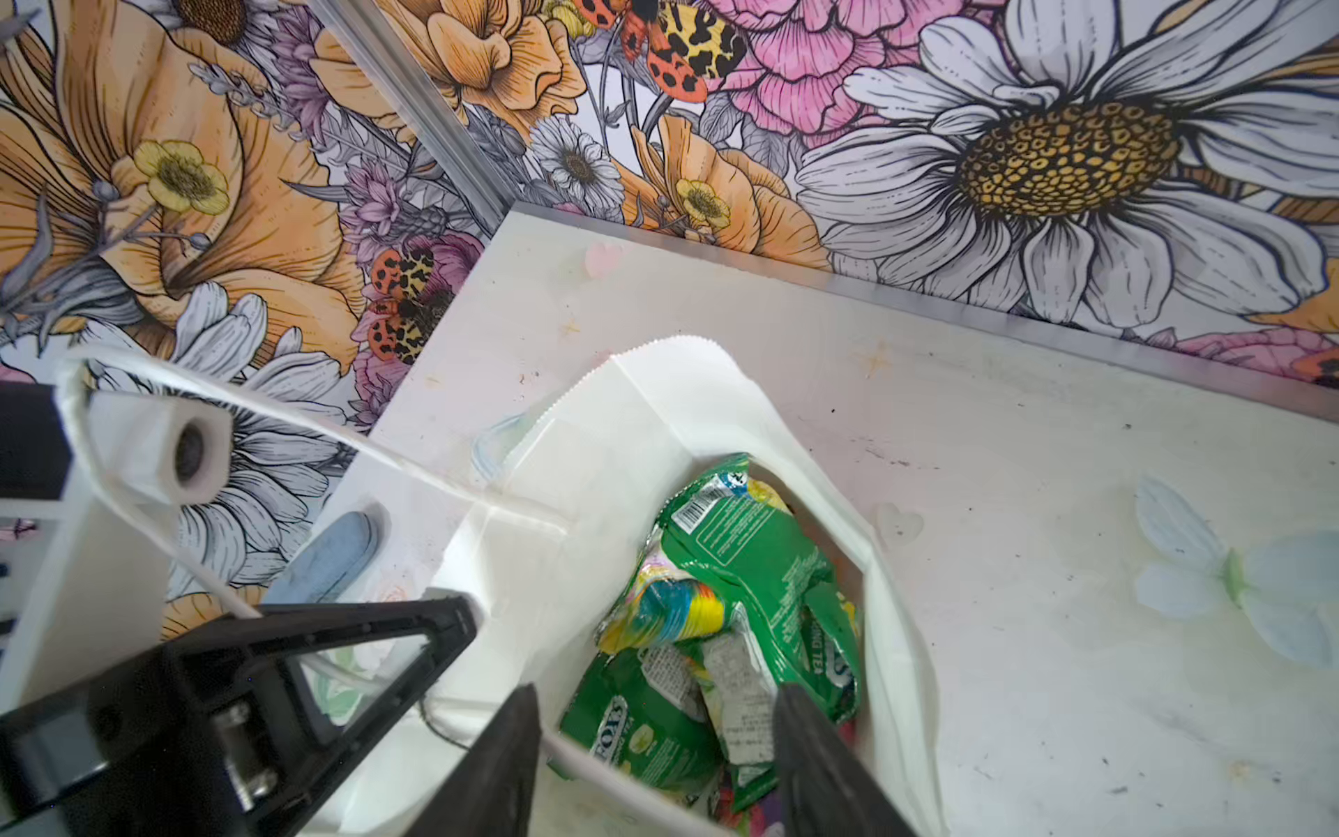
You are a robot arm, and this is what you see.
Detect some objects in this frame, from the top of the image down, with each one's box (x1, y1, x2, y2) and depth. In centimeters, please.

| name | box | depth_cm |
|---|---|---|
| white tote bag | [430, 337, 946, 837] | 20.8 |
| green snack bag | [652, 455, 862, 810] | 22.6 |
| green snack bag | [560, 646, 723, 806] | 27.7 |

